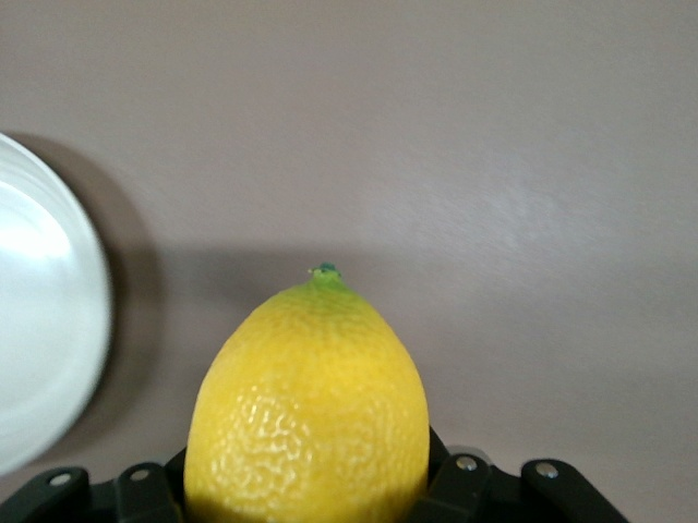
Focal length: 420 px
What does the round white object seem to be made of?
It looks like glossy ceramic or plastic.
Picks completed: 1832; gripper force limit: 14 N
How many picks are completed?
1832 picks
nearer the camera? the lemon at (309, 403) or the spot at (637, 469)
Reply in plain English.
From the camera's viewpoint, the closer of the lemon at (309, 403) and the spot at (637, 469) is the lemon at (309, 403).
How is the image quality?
Slightly soft and grainy, dim light
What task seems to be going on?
Gripping or picking up a lemon
